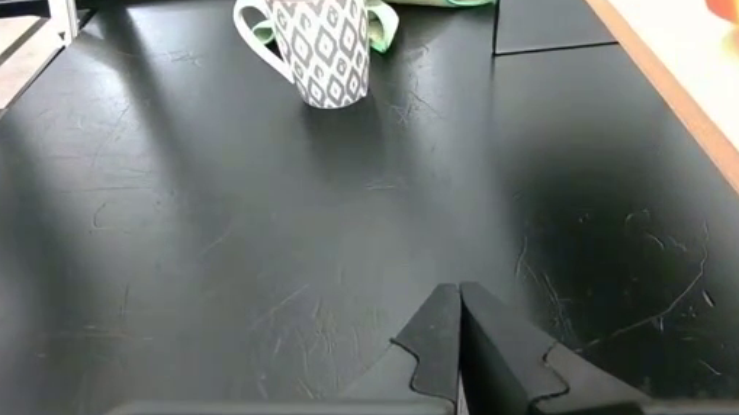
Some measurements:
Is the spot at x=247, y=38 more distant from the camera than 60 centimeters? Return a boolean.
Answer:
False
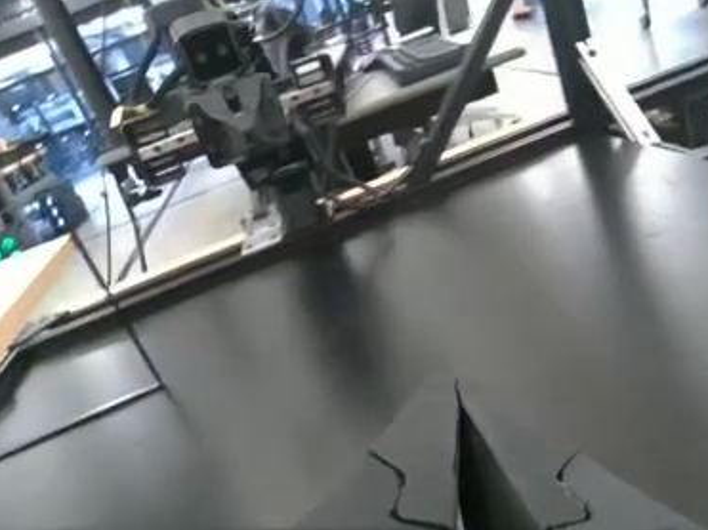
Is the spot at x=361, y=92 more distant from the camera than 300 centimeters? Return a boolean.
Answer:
False
